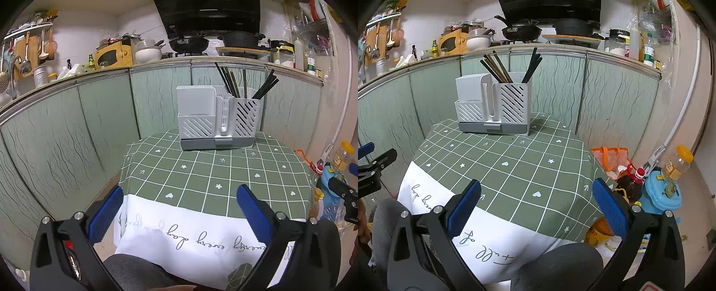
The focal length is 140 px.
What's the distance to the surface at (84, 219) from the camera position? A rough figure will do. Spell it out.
sixty millimetres
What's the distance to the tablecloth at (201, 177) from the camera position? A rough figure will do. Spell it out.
three hundred twenty millimetres
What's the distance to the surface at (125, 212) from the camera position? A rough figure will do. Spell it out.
two hundred fifty-eight millimetres
